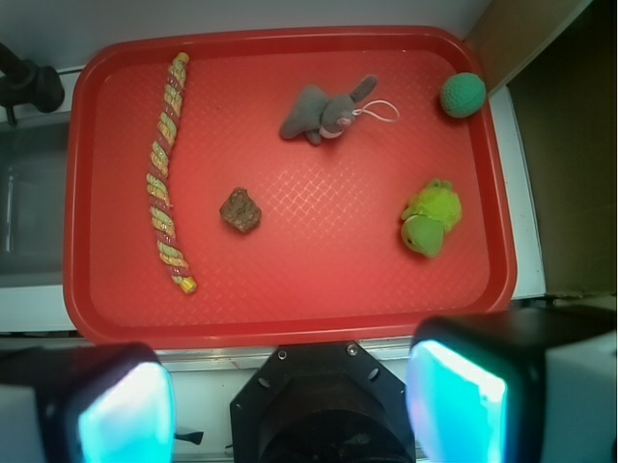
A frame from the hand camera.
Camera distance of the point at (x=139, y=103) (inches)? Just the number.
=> 12.0
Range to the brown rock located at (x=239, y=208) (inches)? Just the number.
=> 10.5
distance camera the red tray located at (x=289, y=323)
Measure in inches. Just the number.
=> 10.8
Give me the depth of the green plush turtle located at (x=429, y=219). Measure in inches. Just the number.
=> 10.3
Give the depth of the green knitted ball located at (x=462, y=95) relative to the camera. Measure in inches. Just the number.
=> 11.4
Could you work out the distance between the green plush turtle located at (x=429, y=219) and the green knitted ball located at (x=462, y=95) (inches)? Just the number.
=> 5.1
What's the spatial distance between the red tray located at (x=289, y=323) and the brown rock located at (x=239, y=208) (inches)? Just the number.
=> 4.2
